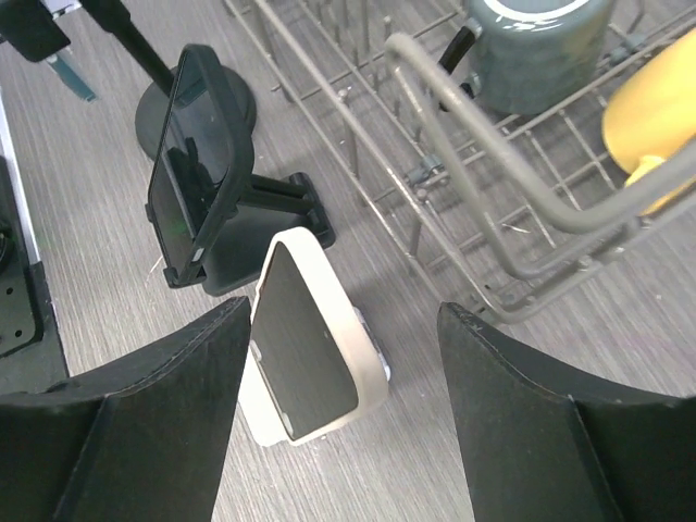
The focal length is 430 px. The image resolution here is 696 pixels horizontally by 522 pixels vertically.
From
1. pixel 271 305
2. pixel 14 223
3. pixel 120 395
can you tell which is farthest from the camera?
pixel 14 223

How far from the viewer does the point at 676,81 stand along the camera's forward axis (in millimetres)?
213

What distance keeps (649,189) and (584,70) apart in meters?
0.232

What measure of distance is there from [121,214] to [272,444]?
0.780ft

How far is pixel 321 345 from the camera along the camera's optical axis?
160mm

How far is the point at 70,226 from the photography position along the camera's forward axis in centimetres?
37.9

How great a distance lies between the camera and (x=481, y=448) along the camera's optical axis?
0.102 meters

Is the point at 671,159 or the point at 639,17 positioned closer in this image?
the point at 671,159

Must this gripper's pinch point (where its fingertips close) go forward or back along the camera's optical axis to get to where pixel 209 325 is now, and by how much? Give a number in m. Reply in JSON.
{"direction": "back", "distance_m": 0.034}

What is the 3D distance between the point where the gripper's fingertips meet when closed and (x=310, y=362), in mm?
40

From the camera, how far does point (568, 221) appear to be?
0.082 m

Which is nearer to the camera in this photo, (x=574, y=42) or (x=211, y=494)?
(x=211, y=494)

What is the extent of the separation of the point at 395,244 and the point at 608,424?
289 millimetres

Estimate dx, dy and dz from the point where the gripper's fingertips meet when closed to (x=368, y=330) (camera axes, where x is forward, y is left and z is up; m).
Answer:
(0.170, -0.017, -0.034)

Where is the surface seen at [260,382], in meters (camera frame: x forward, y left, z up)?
(0.310, 0.065, -0.089)

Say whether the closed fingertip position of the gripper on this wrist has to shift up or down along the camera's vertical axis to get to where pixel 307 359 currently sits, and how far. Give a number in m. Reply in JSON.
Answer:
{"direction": "down", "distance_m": 0.024}

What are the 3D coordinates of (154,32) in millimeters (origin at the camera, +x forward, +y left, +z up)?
(429, 198, 233)

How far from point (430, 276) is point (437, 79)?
24.4 cm

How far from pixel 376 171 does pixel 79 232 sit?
268mm

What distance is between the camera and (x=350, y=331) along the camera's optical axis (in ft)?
0.479

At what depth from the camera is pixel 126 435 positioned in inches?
2.72

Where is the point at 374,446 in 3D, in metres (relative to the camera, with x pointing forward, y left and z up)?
(0.300, -0.018, -0.131)

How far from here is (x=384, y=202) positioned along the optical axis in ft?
1.143

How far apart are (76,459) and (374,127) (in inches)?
13.65

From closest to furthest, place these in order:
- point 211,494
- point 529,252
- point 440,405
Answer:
point 211,494 < point 440,405 < point 529,252

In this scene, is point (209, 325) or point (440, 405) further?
point (440, 405)

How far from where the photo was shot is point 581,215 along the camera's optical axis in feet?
0.266
